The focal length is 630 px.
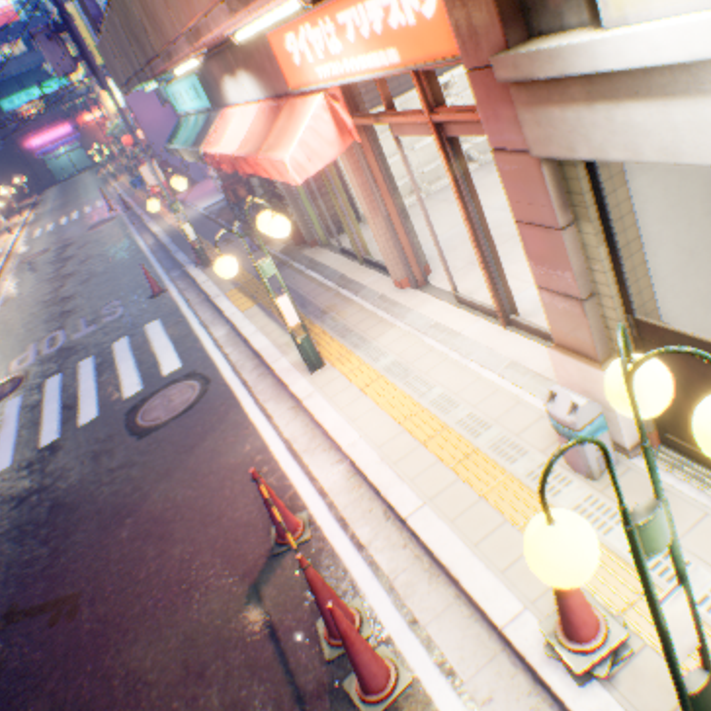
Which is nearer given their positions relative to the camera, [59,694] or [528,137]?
[528,137]

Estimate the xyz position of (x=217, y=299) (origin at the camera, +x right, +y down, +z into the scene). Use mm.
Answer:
(-2726, -1180, 12525)

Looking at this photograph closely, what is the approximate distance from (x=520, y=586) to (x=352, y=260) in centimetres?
763

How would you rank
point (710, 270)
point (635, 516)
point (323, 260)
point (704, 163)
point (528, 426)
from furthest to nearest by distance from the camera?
point (323, 260), point (528, 426), point (710, 270), point (704, 163), point (635, 516)

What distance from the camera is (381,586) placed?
17.7ft

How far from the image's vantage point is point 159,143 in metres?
26.1

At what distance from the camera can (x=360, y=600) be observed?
534 centimetres

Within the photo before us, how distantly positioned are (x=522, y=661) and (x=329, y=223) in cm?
865

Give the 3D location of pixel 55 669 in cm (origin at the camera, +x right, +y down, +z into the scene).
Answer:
(-272, 281, 621)

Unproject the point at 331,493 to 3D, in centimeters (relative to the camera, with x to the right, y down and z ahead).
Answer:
(-23, 135, 659)

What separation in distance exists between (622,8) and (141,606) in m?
6.36

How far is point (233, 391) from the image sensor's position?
370 inches

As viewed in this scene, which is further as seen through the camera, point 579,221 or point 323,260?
point 323,260

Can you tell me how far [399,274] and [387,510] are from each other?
414 cm

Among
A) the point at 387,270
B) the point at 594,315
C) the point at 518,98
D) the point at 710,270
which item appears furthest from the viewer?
the point at 387,270

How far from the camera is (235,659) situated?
543cm

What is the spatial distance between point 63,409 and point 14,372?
406cm

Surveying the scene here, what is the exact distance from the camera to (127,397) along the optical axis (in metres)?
10.8

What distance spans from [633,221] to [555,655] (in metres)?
2.84

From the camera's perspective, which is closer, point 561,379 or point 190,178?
point 561,379

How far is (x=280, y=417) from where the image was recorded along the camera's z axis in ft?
27.0

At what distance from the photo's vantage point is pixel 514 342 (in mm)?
7073

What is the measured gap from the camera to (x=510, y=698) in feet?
13.9
